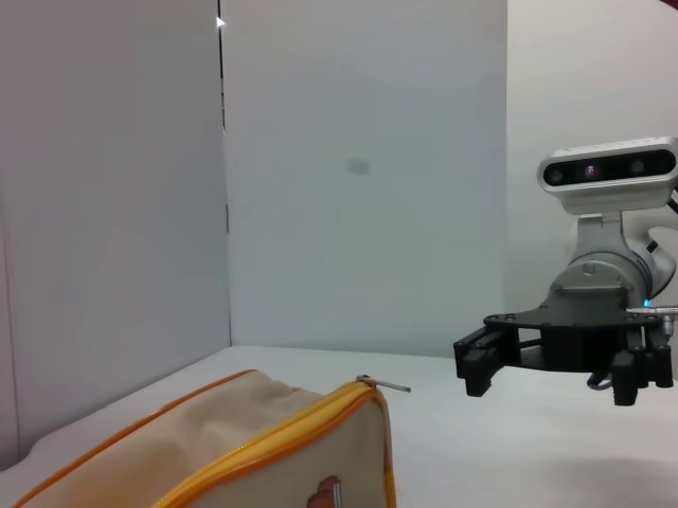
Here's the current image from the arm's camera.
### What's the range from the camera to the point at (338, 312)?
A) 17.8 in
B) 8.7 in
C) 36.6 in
C

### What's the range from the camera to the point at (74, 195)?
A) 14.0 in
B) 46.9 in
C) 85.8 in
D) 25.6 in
D

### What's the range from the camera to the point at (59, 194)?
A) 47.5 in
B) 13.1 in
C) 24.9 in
C

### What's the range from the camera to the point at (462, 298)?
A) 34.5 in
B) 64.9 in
A

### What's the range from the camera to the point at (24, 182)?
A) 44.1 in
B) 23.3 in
B

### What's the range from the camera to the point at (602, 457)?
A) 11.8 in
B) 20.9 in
B

